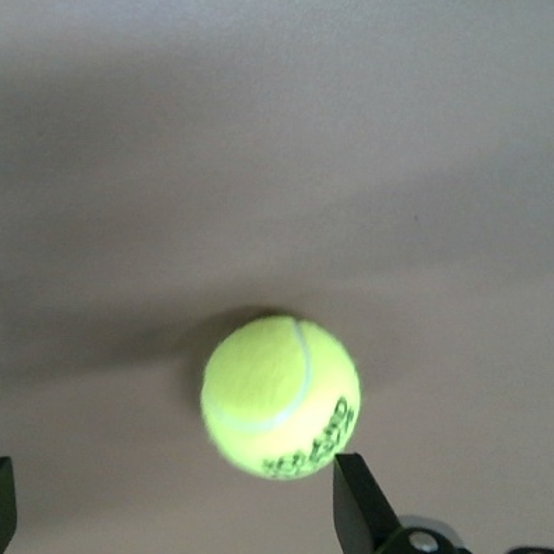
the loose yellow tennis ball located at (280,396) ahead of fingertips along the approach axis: 5.0 centimetres
